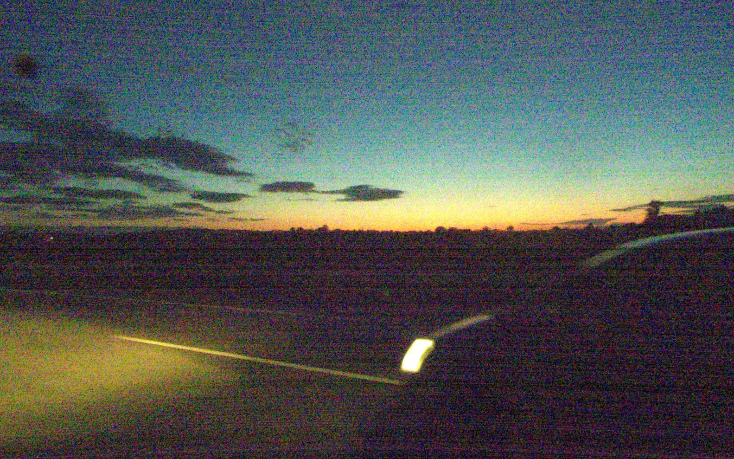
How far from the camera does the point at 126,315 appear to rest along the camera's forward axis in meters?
10.7

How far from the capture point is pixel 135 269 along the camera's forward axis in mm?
22501

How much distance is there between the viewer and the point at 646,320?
2.57m

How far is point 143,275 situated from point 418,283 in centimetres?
1436

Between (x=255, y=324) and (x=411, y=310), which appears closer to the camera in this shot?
(x=255, y=324)

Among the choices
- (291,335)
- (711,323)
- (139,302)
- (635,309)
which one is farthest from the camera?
(139,302)

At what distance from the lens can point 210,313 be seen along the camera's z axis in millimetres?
11161

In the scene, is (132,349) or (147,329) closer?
(132,349)

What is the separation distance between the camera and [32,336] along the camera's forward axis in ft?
26.7

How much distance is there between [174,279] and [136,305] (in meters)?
8.26

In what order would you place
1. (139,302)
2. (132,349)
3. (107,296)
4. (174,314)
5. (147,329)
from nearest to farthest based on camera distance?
(132,349), (147,329), (174,314), (139,302), (107,296)

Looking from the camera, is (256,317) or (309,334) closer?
(309,334)

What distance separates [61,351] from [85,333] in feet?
5.48

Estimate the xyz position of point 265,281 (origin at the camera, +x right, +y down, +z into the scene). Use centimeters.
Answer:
(-393, 192, 1754)

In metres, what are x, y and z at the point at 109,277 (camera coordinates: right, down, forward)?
(-13.39, 2.38, 23.64)

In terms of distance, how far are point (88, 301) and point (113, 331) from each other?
6236mm

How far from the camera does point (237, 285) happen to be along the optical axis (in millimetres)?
18381

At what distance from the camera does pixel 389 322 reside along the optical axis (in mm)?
9639

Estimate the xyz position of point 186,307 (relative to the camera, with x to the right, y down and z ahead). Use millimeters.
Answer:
(-4902, 2034, 12299)

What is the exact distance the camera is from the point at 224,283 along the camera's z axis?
1875cm

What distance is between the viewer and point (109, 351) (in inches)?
273

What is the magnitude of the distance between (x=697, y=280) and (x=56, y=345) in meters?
8.67

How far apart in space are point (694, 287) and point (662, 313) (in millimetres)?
208
